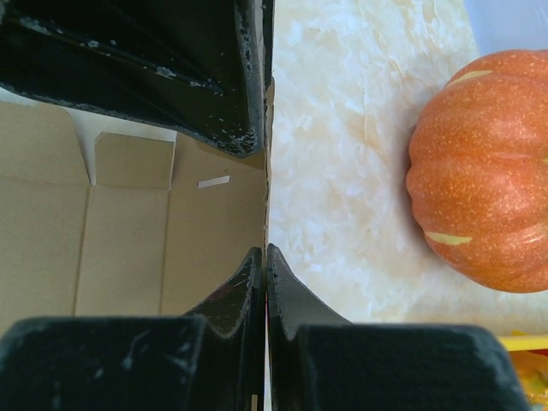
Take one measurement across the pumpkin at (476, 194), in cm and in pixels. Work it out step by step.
Physical size ≈ 20.2 cm
Edges: (476, 60), (476, 282)
Size in pixels = 282 - 60 = 222 px
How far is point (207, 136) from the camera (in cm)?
11.2
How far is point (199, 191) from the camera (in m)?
0.244
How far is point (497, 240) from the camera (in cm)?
26.7
